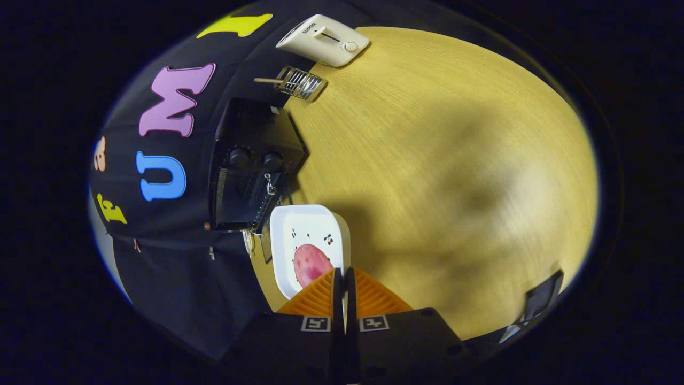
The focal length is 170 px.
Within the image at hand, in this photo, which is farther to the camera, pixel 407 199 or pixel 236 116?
pixel 236 116

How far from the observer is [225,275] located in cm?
67.9

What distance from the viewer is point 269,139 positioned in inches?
11.19

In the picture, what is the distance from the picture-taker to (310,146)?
1.111 feet

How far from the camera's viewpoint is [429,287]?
17.4 centimetres

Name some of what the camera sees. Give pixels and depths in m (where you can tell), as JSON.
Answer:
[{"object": "table", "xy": [454, 160], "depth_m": 0.157}, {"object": "white pop-up toaster", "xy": [323, 40]}, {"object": "small wire rack", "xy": [300, 83]}, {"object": "white square plate", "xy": [315, 224]}, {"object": "black toaster oven", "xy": [251, 166], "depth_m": 0.281}]

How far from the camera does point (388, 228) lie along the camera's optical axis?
8.61 inches

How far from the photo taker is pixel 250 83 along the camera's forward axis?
40.9 centimetres

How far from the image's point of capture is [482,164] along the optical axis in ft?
0.44

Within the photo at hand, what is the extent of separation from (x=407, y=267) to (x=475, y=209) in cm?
11.6

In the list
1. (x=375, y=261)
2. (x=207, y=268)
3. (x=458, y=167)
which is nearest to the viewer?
(x=458, y=167)

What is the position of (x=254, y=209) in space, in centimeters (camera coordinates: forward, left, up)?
(42.3, 24.7, -3.0)

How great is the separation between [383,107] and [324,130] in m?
0.13

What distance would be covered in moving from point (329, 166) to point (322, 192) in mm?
56

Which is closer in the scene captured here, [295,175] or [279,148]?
[279,148]

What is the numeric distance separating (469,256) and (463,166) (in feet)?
0.36

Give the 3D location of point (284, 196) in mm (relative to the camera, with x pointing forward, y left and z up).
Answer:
(415, 154, 9)

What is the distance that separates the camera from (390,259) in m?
0.22
